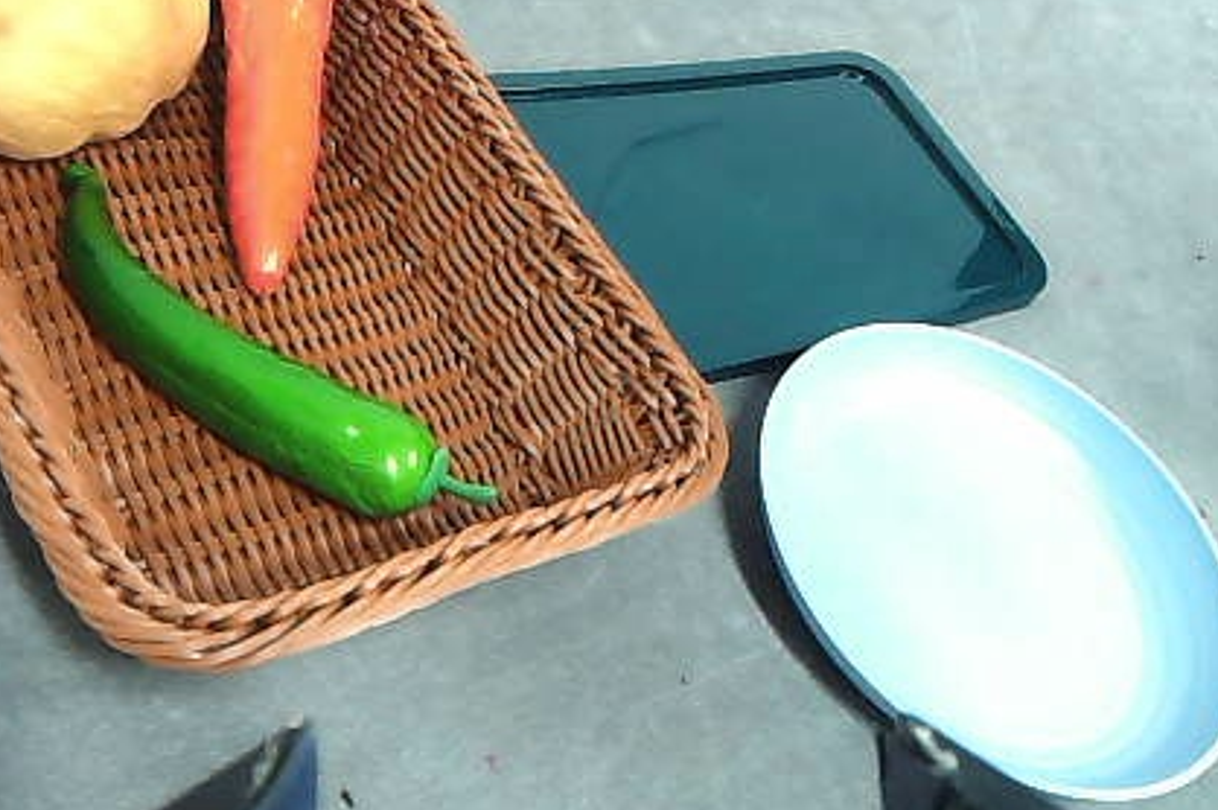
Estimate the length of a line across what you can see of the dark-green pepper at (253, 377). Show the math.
True size ≈ 13.7 cm
Edges: (65, 232), (421, 506)
Size in pixels = √((421 − 65)² + (506 − 232)²) = 449 px
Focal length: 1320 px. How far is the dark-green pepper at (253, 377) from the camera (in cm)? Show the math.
Distance from the camera = focal length × true size / size in pixels = 1320 × 13.7 / 449 = 40.3 cm
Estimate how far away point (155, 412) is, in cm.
39.2
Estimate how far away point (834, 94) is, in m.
0.64
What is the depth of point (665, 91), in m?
0.59
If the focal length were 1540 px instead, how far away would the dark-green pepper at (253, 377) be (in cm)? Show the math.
Distance from the camera = focal length × true size / size in pixels = 1540 × 13.7 / 449 = 47.0 cm
